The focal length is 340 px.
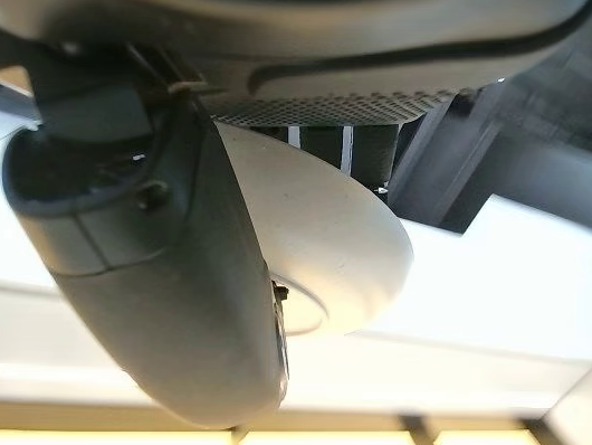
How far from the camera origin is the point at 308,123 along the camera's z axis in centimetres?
10.1

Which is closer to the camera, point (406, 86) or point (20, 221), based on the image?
point (20, 221)

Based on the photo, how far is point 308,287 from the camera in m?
0.123

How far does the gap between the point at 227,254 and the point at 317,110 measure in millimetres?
45

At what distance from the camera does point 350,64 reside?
0.060 meters

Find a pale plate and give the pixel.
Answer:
(323, 244)

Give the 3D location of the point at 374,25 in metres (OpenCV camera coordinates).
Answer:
(0.012, -0.029, 0.052)

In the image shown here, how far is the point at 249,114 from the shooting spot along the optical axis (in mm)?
80

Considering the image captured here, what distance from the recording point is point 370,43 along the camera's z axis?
0.182 ft

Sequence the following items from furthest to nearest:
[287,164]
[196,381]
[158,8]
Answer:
[287,164], [196,381], [158,8]

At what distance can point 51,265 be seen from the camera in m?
0.051

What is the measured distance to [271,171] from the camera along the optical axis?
0.338 feet

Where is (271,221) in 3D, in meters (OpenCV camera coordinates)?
(-0.008, 0.000, 0.110)

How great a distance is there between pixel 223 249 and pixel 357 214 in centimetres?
6.9

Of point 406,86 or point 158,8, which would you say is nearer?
point 158,8

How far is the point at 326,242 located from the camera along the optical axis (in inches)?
4.66

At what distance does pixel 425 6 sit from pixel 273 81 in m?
0.025
